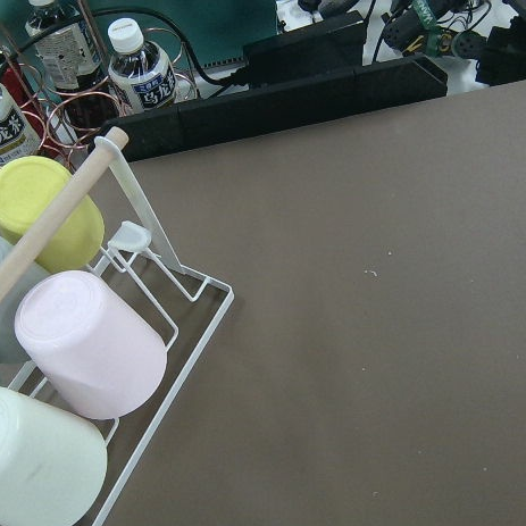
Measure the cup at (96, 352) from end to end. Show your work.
Actual span ~ 10.0 cm
Edge pixels: (32, 288), (145, 401)
Span in pixels = sqrt((145 - 32)**2 + (401 - 288)**2) = 160 px
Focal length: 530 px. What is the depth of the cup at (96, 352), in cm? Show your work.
Distance from the camera = focal length * actual span / span in pixels = 530 * 10.0 / 160 = 33.1 cm
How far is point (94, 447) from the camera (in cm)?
32.7
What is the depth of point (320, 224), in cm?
50.8
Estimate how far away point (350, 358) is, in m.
0.440
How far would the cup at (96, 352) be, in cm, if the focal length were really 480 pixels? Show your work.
Distance from the camera = focal length * actual span / span in pixels = 480 * 10.0 / 160 = 30.0 cm
